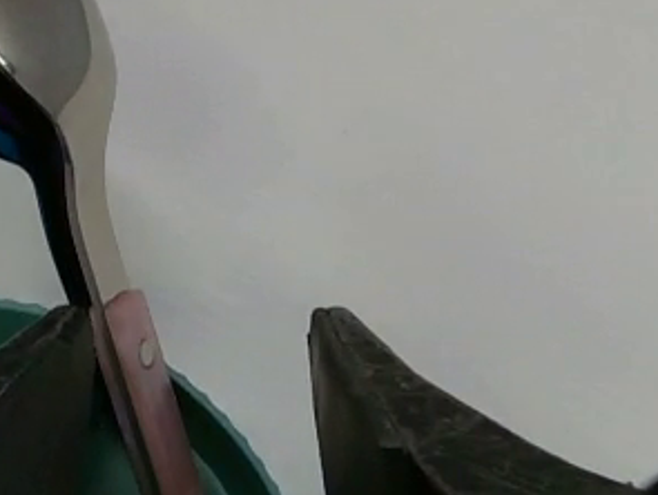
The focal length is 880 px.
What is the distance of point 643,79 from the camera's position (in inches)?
13.14

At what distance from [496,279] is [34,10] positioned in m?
0.191

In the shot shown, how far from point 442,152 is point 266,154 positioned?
62 mm

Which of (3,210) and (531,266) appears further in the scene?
(531,266)

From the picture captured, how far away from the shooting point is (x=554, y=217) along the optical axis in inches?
12.12

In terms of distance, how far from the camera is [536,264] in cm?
30.1

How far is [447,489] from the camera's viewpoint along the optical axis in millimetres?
72

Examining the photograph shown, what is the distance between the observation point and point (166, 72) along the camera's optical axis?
0.298 meters

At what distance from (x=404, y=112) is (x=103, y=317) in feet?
0.614

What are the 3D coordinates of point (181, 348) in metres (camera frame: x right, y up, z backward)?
(-0.046, -0.031, -0.269)

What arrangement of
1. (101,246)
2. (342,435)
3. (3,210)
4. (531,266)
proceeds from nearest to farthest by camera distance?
(342,435) → (101,246) → (3,210) → (531,266)

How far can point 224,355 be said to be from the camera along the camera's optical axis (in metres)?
0.271

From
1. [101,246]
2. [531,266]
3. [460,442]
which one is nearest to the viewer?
[460,442]

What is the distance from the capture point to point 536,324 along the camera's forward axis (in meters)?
0.294

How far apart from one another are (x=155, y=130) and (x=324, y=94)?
0.199ft

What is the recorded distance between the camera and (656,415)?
0.292m

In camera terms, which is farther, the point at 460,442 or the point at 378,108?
the point at 378,108

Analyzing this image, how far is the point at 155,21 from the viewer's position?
0.303 m

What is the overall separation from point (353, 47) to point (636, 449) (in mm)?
163

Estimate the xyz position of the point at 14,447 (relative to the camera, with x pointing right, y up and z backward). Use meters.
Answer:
(-0.037, -0.023, -0.100)

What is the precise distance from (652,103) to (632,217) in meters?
0.047

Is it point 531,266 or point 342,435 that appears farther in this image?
point 531,266

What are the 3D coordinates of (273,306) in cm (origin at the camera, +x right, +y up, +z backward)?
(-1.8, -1.9, -27.9)
